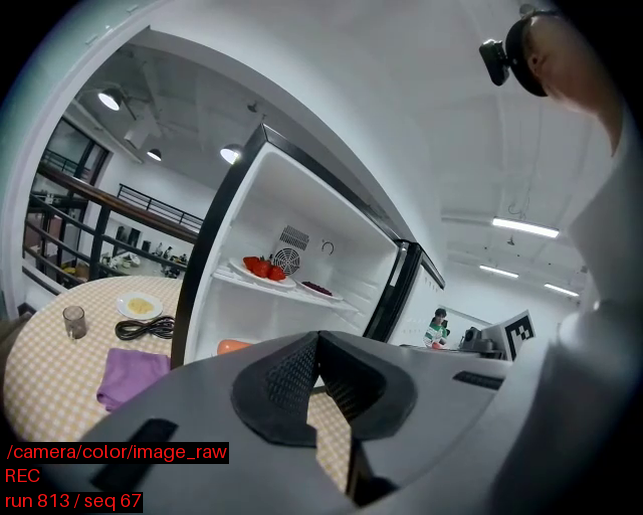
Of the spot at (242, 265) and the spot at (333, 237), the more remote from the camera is the spot at (333, 237).
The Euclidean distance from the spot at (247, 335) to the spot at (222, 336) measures 7.2 cm.
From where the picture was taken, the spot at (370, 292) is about 38.4 cm away.
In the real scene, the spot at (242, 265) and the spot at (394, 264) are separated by 35.0 cm, point to point.
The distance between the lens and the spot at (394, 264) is 36.1 cm.
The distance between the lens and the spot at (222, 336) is 34.1 cm.
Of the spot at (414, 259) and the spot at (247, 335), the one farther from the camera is the spot at (247, 335).
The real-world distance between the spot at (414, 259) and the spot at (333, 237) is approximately 24.4 cm.
